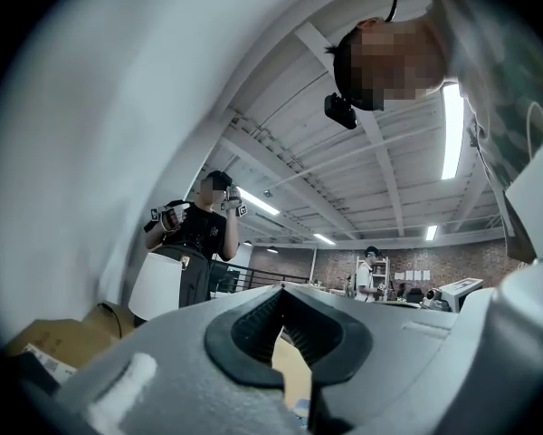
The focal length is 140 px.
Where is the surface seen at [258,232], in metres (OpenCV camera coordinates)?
(-0.475, 0.538, 4.886)

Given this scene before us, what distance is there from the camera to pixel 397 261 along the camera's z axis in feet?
10.426

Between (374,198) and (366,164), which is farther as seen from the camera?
(374,198)

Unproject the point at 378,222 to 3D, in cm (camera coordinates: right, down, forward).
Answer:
(329.3, 13.8, 352.4)

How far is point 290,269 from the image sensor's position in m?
4.769

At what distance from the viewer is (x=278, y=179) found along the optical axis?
7.799 ft

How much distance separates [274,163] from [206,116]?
4.171 feet

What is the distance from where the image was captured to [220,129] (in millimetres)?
1489

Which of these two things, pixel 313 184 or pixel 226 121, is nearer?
pixel 226 121

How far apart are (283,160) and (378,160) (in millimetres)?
1550

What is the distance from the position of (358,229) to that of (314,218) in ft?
5.465

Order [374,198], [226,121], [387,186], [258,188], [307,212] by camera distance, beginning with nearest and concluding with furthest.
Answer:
[226,121]
[387,186]
[374,198]
[258,188]
[307,212]

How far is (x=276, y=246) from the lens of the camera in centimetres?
501.6

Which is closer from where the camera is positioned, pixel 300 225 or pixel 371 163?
pixel 371 163

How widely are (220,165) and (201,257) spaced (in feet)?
9.298

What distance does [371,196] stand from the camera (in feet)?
8.532

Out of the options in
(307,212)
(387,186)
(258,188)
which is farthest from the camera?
(307,212)

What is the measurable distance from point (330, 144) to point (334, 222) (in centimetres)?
216.0

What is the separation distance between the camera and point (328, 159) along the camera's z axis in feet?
6.867

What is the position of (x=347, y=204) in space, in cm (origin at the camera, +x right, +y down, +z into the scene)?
(193.8, -34.4, 317.3)

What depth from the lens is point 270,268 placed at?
16.439 feet

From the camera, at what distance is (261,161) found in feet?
6.796

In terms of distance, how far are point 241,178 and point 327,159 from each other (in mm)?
2040
